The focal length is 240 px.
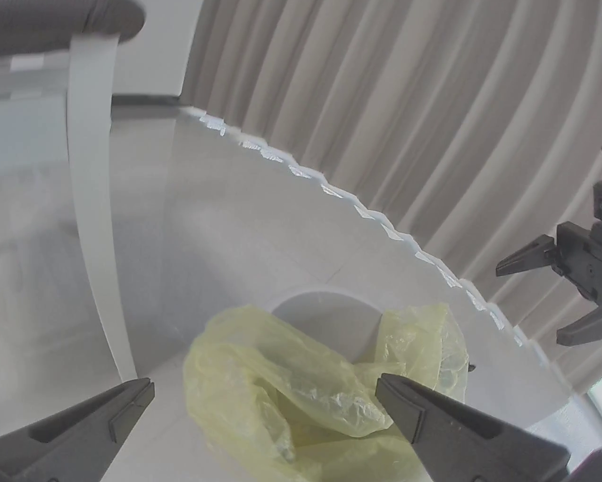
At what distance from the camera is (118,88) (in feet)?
4.038

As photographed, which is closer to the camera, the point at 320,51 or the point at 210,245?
the point at 210,245

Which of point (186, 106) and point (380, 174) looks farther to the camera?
point (186, 106)

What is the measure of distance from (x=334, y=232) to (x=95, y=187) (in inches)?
35.04

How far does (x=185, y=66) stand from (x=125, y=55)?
510 millimetres

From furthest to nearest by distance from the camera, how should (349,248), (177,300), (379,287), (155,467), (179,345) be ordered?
(349,248) → (379,287) → (177,300) → (179,345) → (155,467)

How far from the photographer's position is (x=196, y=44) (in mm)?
1473

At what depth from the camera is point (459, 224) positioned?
3.636 ft

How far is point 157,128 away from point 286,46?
0.887 m

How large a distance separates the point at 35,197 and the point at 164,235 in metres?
0.441

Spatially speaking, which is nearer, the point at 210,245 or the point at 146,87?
the point at 210,245

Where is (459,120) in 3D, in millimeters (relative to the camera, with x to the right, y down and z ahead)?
(717, -535, 960)

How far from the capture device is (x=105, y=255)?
155 mm

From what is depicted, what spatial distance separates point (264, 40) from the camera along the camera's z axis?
1270 millimetres

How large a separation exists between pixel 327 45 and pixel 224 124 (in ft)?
2.808

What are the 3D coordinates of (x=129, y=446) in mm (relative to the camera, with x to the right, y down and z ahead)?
(-230, 289, 217)

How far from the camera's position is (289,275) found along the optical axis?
0.660m

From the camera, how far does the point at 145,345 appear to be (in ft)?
1.136

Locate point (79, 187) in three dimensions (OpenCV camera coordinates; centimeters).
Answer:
(-13.6, -3.7, 11.3)

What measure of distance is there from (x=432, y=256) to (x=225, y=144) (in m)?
1.275

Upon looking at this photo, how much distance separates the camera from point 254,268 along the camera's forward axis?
2.045ft

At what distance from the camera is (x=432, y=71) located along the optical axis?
965mm

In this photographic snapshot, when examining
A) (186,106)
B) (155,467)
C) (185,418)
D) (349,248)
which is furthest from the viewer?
(186,106)
